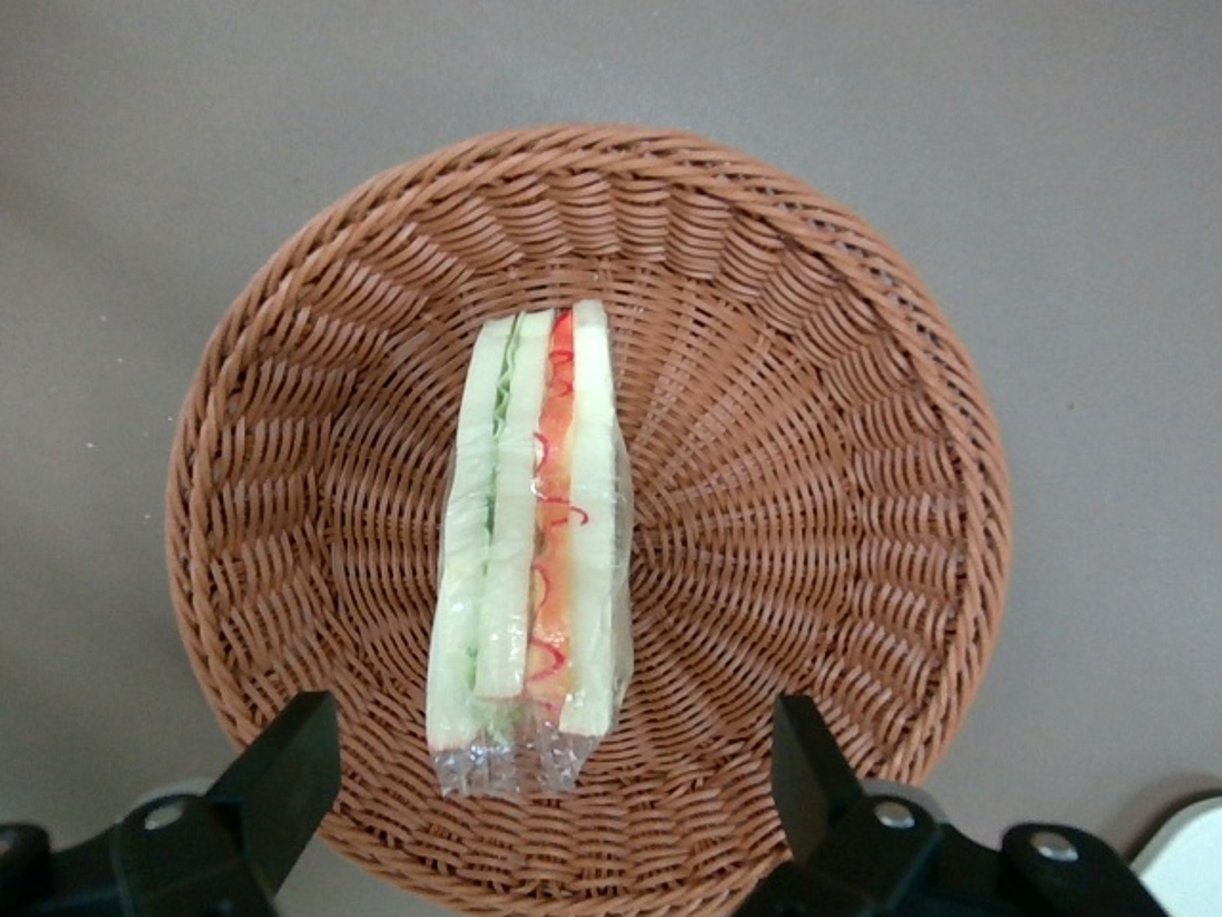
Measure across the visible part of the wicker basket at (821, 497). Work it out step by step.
Actual size ≈ 29.0 cm
Edges: (167, 521), (1009, 521)
Size in pixels = 1009 − 167 = 842 px
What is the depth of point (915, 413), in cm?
25.5
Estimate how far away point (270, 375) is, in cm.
25.6
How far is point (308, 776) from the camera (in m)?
0.13
